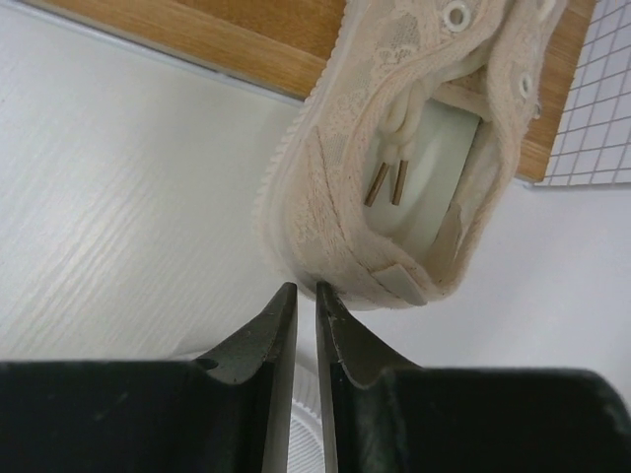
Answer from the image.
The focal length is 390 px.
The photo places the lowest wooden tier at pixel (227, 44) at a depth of eighteen centimetres.
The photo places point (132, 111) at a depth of eighteen centimetres.
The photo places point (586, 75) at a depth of twenty-one centimetres.
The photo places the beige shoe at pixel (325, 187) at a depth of thirteen centimetres.
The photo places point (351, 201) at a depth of thirteen centimetres.
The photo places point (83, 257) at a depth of eighteen centimetres.
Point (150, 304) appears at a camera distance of nineteen centimetres.
